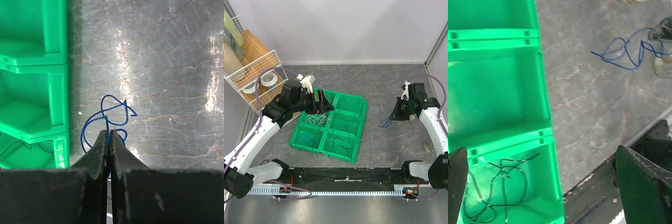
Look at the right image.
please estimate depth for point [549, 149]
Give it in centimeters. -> I'd say 40.1 centimeters.
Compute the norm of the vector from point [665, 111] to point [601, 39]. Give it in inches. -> Around 10.3 inches.
